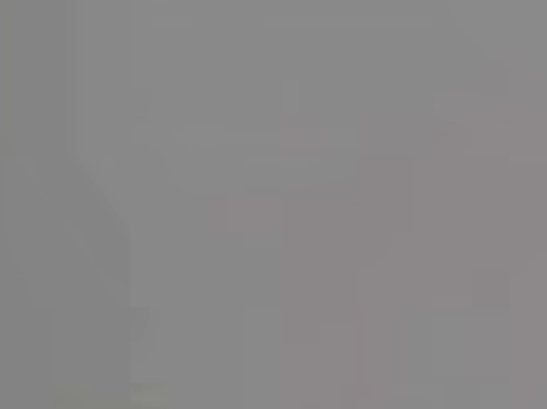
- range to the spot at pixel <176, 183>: 70.9 centimetres.
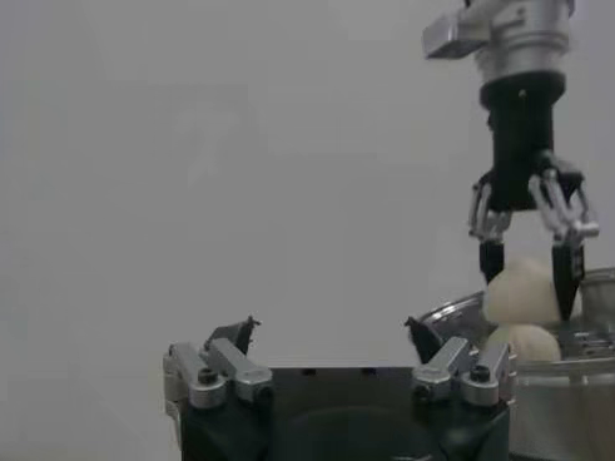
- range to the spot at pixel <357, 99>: 66.7 centimetres.
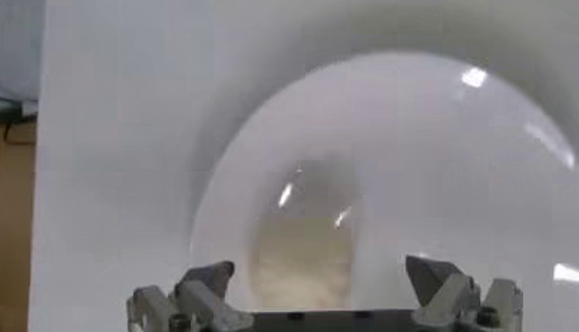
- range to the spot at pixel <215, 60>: 36.7 centimetres.
